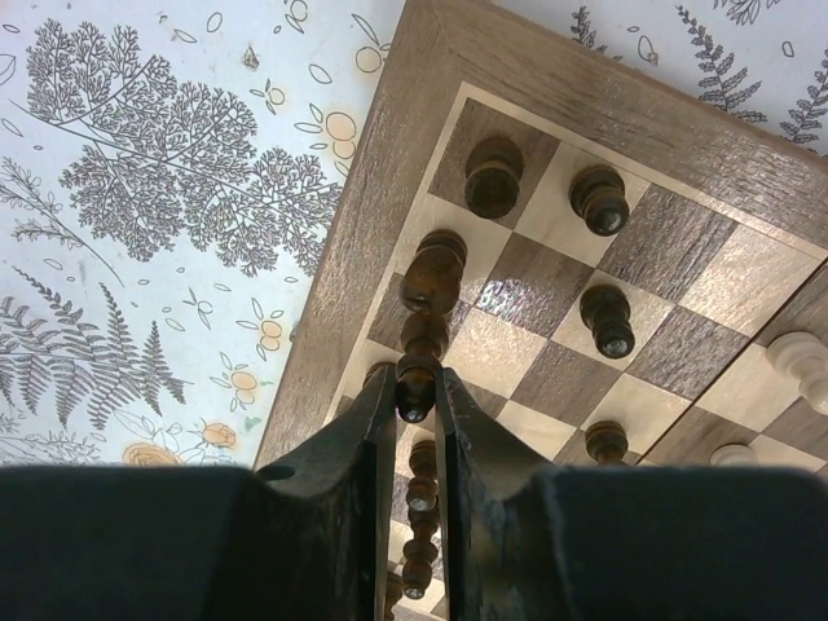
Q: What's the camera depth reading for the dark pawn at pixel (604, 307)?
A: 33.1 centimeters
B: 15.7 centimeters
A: B: 15.7 centimeters
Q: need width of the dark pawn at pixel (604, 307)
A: 1.3 centimeters
